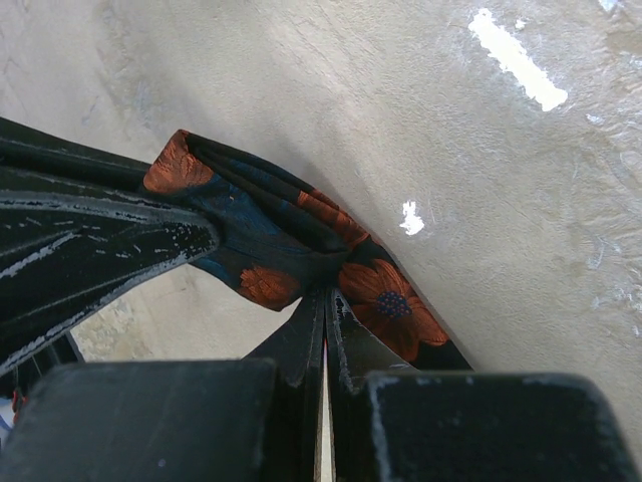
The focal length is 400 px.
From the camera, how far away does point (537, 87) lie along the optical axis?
0.385ft

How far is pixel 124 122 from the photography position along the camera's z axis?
224 millimetres

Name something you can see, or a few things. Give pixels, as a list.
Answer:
- tie [271,236]

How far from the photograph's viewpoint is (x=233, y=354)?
20.1cm

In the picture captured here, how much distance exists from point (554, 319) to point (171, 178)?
0.121 m

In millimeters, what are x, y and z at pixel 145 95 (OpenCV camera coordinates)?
(-99, -82, 211)

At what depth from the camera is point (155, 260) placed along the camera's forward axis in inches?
4.34

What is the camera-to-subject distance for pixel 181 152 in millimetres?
103

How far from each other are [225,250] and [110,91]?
0.168 m

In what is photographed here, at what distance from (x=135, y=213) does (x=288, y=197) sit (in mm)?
45

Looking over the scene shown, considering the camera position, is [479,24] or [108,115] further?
[108,115]

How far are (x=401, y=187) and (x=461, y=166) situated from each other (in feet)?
0.073

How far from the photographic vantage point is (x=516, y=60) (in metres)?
0.119

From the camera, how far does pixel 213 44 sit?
0.182 metres

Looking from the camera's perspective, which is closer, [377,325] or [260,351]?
[260,351]

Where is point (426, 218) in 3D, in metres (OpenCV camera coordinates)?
(0.035, -0.010, 0.140)

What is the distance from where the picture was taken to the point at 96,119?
0.781 ft
